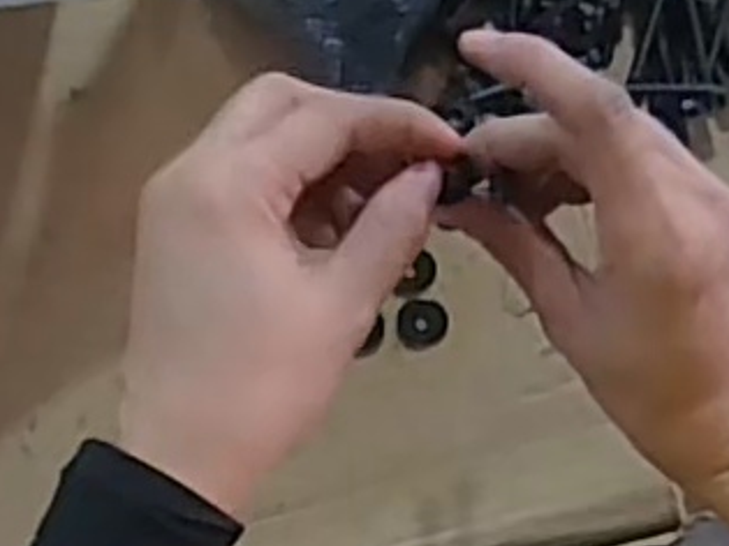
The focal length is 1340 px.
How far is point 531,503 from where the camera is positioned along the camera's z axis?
0.551 metres

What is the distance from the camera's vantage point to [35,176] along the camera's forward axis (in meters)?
0.588

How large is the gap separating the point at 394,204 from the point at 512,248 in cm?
4.4

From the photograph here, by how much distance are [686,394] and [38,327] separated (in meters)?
0.299

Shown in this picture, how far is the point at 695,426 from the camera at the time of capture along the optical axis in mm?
400

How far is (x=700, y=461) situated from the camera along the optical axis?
0.406 m

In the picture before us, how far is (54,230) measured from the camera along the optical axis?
584mm

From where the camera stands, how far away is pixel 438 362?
1.852 ft

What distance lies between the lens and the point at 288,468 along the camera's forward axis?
0.559 meters

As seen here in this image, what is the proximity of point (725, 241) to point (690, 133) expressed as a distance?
0.627 feet

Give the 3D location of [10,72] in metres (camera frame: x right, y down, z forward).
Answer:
(-0.153, -0.086, 0.593)

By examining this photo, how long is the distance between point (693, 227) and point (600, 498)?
19.7 cm

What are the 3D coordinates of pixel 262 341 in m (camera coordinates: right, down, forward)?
(-0.028, 0.019, 0.372)

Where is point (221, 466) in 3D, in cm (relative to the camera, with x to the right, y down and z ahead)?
(-3.9, 5.3, 36.8)

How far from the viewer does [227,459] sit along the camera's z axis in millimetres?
369

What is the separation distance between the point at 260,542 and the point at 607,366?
20.4 cm

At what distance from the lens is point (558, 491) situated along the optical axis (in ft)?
1.805
